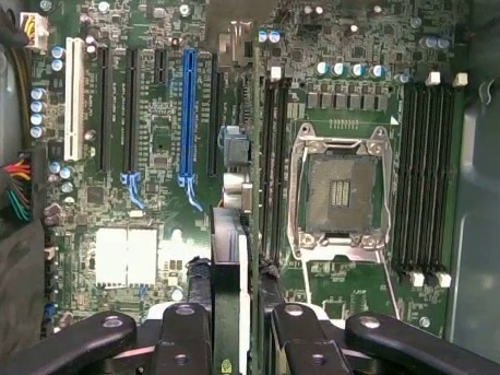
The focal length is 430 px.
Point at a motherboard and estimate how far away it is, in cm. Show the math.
Pixel: (344, 85)
Edge pixels: (36, 137), (458, 153)
Span in the image = √((458 − 36)² + (153 − 137)²) = 422 px
True span ≈ 31.5 cm
Distance from the camera = focal length × true span / span in the image = 430 × 31.5 / 422 = 32.1 cm
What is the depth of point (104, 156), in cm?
31.5
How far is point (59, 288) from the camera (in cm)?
32.4
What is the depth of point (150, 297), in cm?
32.5
